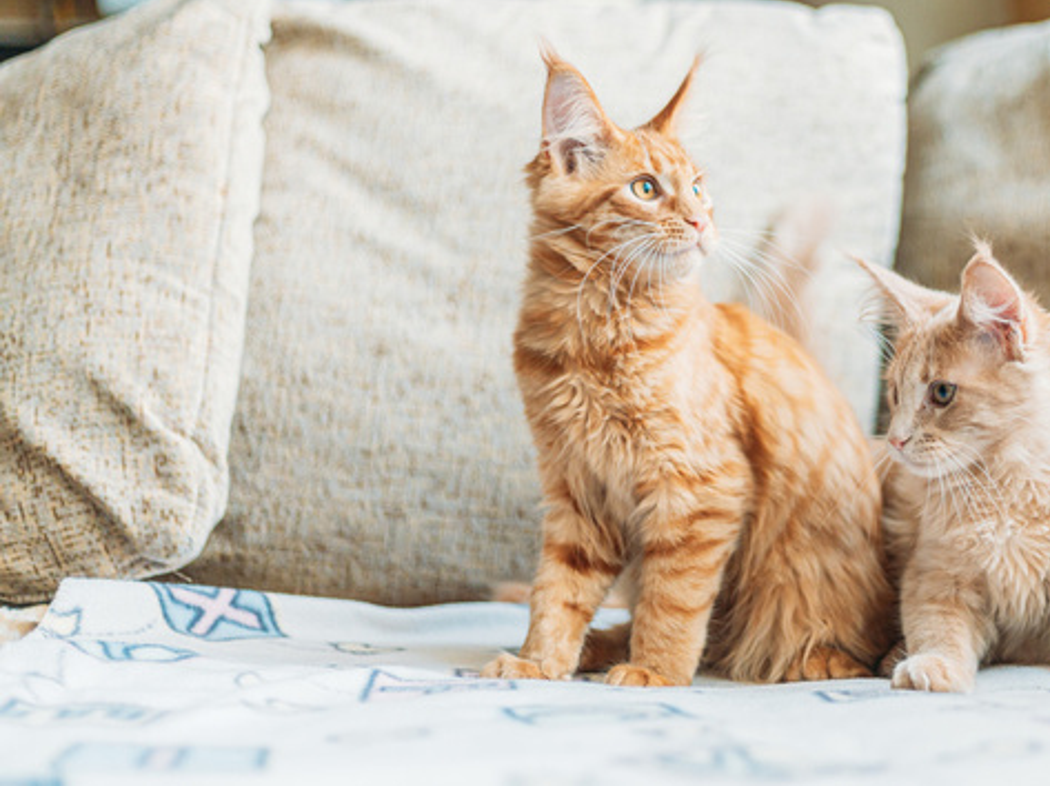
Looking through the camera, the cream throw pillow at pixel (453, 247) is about 1.166m away.
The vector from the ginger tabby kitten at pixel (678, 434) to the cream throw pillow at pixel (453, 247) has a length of 0.285m.
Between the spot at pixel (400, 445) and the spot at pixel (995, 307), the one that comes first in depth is the spot at pixel (995, 307).
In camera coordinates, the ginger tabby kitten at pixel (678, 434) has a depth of 0.948m.
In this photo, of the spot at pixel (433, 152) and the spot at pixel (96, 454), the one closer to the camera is the spot at pixel (96, 454).
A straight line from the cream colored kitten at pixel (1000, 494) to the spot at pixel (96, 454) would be 0.504m long.
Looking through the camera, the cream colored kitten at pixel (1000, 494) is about 0.962m away.
